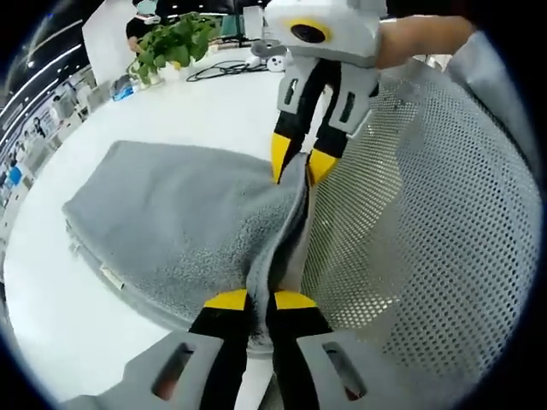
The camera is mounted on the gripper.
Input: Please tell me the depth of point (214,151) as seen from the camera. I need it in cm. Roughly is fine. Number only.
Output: 22
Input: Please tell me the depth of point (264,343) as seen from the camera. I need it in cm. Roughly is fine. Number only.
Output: 9
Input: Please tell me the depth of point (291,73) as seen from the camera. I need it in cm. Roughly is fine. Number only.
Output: 13
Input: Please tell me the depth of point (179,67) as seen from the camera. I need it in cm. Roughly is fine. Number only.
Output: 48
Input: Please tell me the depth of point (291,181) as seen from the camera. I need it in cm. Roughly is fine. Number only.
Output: 16
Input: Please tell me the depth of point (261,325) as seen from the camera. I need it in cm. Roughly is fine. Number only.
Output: 9
